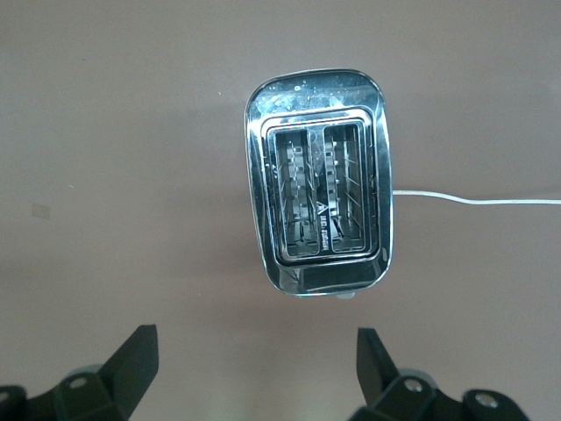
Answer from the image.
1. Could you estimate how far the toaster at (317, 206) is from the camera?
373 mm.
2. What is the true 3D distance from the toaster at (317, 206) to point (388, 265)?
108 mm.
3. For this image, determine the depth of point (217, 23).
506 mm.
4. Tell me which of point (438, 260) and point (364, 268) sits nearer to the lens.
Point (364, 268).
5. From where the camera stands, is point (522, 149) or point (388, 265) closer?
Point (388, 265).
